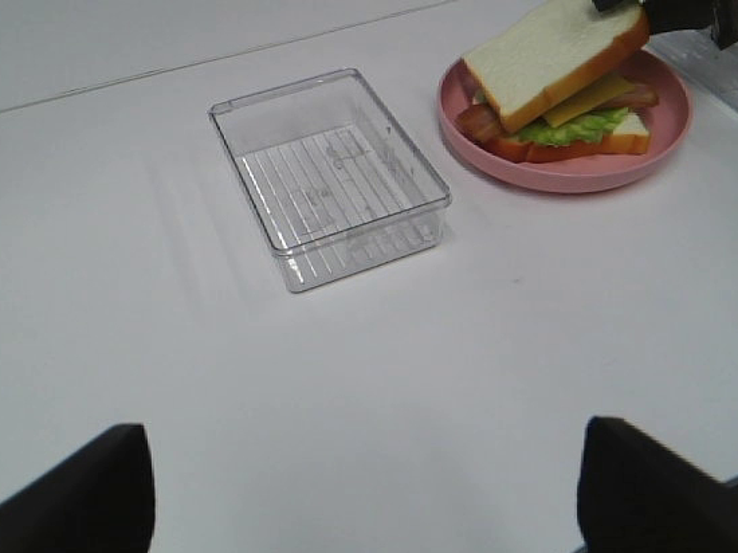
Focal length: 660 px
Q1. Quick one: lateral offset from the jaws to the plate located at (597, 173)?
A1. About 18.2 centimeters right.

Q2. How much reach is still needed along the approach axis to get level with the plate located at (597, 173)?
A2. The plate located at (597, 173) is 39.6 centimeters ahead.

